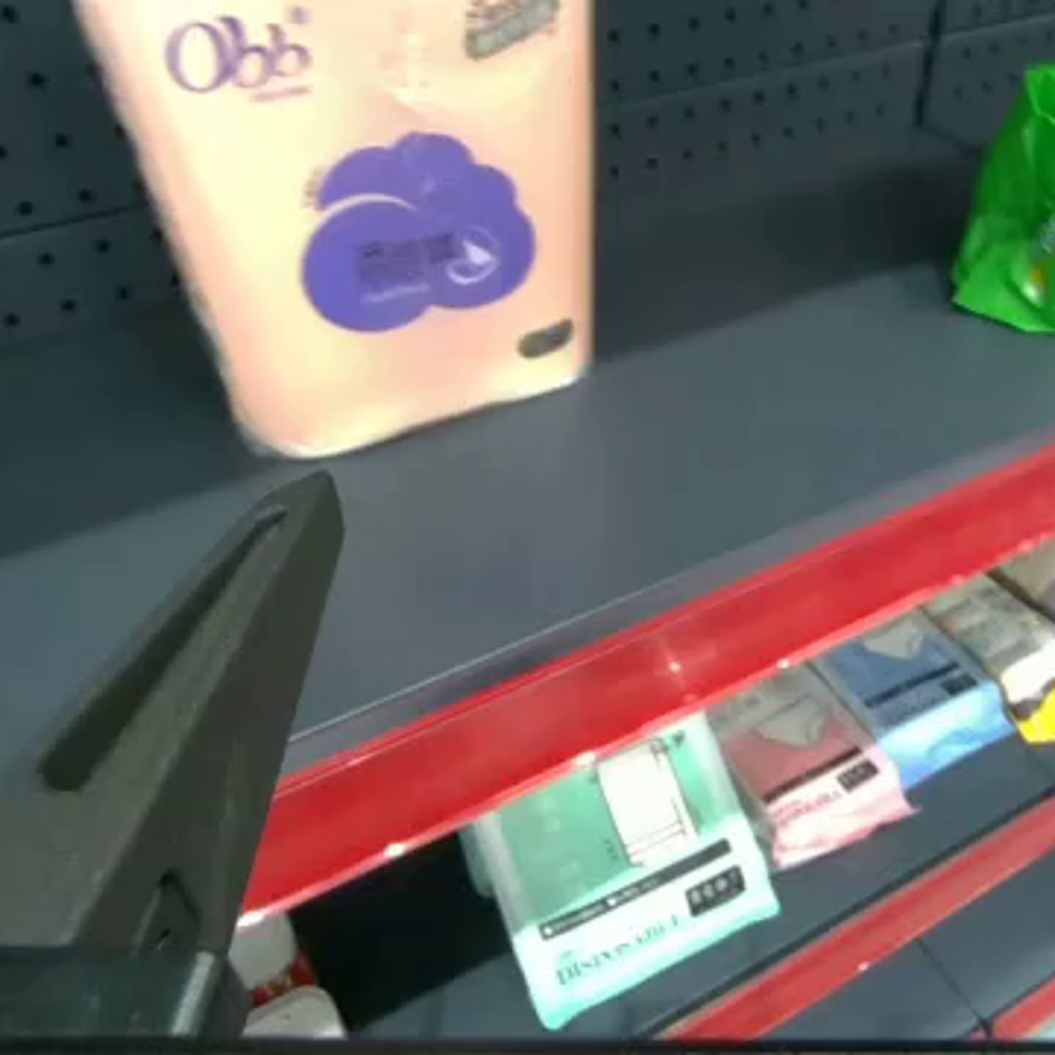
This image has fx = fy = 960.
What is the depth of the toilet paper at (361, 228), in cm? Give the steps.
Actual size ≈ 15.8 cm
Edges: (165, 228), (590, 228)
Apparent size = 590 - 165 = 425 px
Distance = focal length · actual size / apparent size = 960 · 15.8 / 425 = 35.7 cm
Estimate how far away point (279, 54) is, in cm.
30.5
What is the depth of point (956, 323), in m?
0.46
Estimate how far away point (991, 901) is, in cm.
107.4
